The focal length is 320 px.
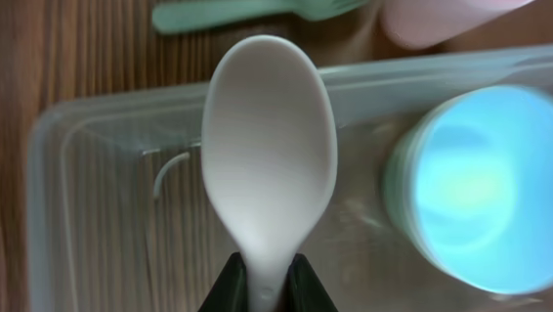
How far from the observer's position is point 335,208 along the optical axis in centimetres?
23.6

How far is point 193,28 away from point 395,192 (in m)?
0.185

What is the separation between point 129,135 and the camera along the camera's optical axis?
0.716 ft

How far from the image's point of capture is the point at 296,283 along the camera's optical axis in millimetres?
73

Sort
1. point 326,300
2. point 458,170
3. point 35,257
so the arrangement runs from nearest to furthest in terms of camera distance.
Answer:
point 326,300 → point 35,257 → point 458,170

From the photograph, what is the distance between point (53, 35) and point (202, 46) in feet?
0.332

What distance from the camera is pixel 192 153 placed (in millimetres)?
224

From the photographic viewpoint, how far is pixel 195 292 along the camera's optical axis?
0.220m

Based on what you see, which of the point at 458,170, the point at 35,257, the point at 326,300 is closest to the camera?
the point at 326,300

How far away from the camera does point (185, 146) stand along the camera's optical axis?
0.223m

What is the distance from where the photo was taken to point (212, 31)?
229mm

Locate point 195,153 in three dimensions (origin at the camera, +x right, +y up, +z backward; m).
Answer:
(-0.057, 0.002, -0.224)

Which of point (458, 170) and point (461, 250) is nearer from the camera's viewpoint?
point (461, 250)

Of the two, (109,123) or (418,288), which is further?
(418,288)

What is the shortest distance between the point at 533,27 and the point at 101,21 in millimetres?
346

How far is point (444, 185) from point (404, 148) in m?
0.046

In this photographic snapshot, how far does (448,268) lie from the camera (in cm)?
17.8

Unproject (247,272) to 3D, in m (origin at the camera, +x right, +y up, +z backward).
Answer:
(-0.008, -0.031, -0.085)

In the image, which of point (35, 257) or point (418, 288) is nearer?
point (35, 257)

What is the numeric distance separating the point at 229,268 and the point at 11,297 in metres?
0.213

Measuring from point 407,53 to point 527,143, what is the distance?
0.341 feet

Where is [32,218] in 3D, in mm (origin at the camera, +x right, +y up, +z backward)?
(-162, -42, -208)

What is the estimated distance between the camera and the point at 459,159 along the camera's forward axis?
0.779 feet
